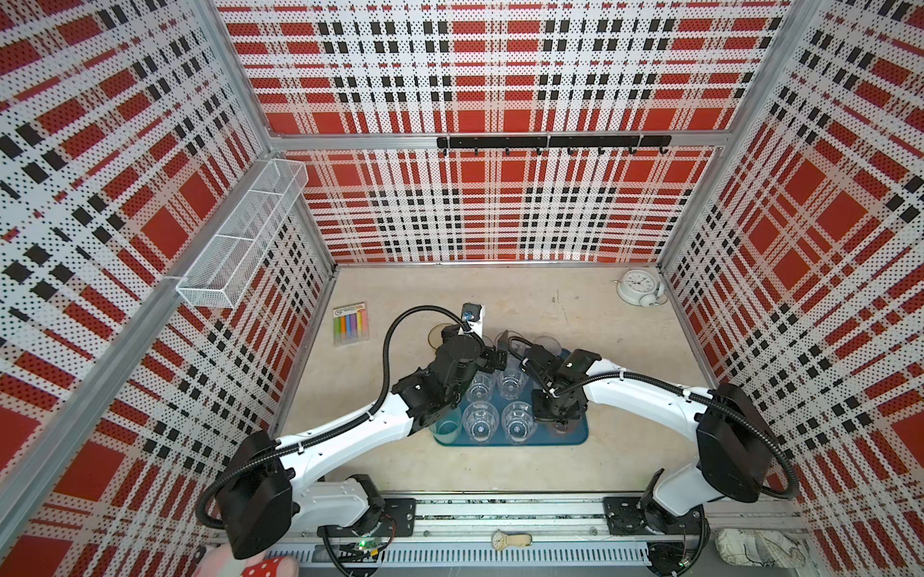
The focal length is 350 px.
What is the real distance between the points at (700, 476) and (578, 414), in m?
0.26
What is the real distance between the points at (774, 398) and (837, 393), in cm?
15.6
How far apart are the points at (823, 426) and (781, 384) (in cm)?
11.4
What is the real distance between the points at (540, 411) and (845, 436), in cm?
56.0
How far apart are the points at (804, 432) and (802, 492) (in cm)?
13.0
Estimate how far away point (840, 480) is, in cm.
65.9
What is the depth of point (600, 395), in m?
0.56
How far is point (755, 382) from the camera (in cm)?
86.3
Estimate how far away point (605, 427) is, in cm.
87.4
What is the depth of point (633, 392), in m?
0.52
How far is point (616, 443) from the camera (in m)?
0.84
